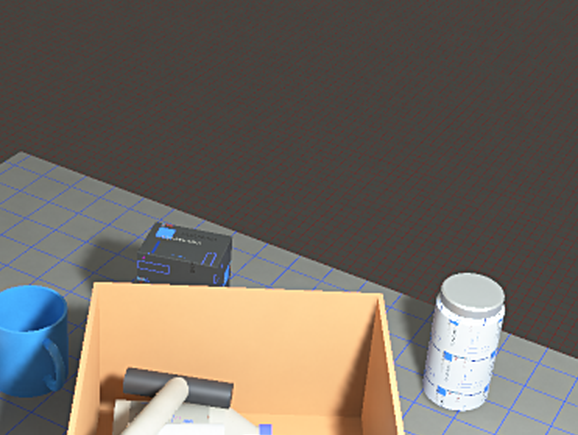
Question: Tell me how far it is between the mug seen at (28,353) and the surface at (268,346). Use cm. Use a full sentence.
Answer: A straight line from the mug seen at (28,353) to the surface at (268,346) would be 26 cm long.

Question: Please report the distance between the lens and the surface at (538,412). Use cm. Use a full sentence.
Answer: The surface at (538,412) lies at roughly 145 cm from the camera.

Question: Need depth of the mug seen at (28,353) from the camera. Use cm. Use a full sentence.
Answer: Seen from the camera, the mug seen at (28,353) lies at a depth of 137 cm.

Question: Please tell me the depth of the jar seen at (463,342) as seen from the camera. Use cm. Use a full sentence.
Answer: Seen from the camera, the jar seen at (463,342) lies at a depth of 138 cm.

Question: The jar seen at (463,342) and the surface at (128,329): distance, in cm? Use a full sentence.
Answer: A string stretched from the jar seen at (463,342) to the surface at (128,329) would measure 36 cm.

